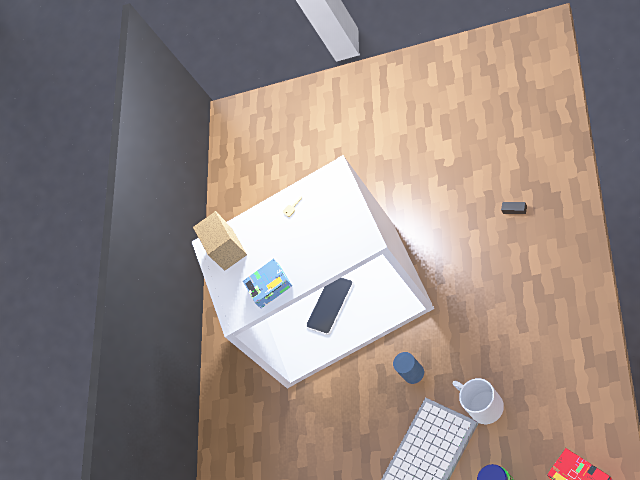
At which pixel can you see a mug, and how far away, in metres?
(480,400), 2.368 metres

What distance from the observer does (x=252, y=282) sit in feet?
7.61

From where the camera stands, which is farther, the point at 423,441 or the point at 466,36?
the point at 466,36

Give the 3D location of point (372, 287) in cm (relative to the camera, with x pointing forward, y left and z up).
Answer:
(258.2, -12.0, -10.9)

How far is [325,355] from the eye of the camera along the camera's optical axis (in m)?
2.55

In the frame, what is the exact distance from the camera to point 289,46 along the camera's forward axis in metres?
4.16

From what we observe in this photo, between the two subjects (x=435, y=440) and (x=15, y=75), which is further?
(x=15, y=75)

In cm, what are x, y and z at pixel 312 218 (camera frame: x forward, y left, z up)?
(236.6, 1.6, 4.5)

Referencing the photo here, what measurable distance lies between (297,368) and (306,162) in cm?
56.2

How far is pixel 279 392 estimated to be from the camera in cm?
257.3

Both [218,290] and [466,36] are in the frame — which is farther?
[466,36]

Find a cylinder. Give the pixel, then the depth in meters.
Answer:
(408, 367), 2.398 meters

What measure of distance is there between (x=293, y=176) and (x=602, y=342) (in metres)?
0.91

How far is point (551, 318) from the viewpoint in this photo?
2.39 metres

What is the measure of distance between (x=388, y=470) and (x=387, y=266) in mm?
479

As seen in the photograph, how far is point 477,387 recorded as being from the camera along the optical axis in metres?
2.35

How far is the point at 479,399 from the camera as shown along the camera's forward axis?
236.9 centimetres

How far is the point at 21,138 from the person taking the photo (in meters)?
4.51

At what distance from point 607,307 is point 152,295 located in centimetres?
99.4
